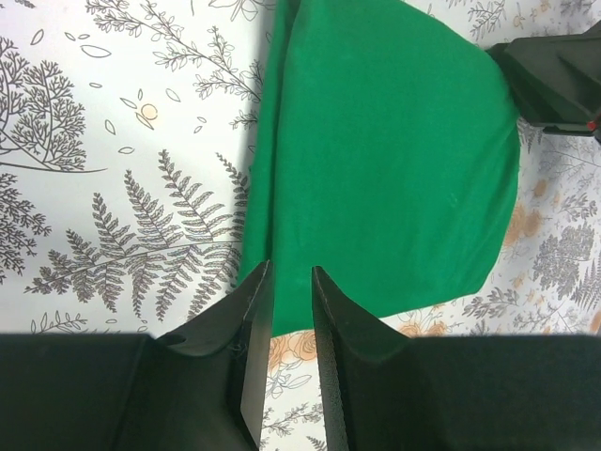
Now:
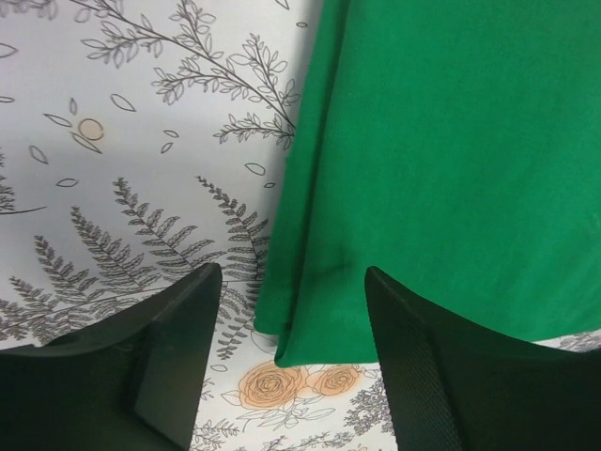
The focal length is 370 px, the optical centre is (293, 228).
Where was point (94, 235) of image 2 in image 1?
[138, 195]
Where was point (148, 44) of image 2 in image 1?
[193, 59]
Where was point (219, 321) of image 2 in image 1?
[224, 280]
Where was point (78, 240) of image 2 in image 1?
[126, 198]
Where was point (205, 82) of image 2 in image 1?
[225, 86]
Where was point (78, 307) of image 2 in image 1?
[115, 262]
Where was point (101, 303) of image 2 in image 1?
[135, 258]
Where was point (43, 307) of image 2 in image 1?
[87, 260]
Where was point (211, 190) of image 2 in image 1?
[225, 163]
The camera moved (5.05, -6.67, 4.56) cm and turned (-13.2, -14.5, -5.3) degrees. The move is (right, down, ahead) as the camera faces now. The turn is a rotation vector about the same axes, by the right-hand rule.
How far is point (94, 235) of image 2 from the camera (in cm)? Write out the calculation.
Match in image 1: (138, 195)
Lens distortion: small
Corrected for the turn = (138, 195) rotated by (13.2, 14.5, 5.3) degrees = (242, 101)
Parallax in x = 242 - 94 = 148 px
Pixels from centre = 242 - 293 = -51 px
Depth = (focal length * move right - pixels from centre * move ahead) / parallax = (370 * 5.05 - (-51) * 4.56) / 148 = (1868.5 - (-232.56)) / 148 = 2101.06 / 148 = 14.2 cm
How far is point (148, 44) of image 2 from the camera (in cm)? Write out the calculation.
Match in image 1: (193, 59)
Lens distortion: small
Corrected for the turn = (193, 59) rotated by (13.2, 14.5, 5.3) degrees = (304, -56)
Parallax in x = 304 - 148 = 156 px
Pixels from centre = 304 - 293 = 11 px
Depth = (focal length * move right - pixels from centre * move ahead) / parallax = (370 * 5.05 - 11 * 4.56) / 156 = (1868.5 - 50.16) / 156 = 1818.34 / 156 = 11.7 cm
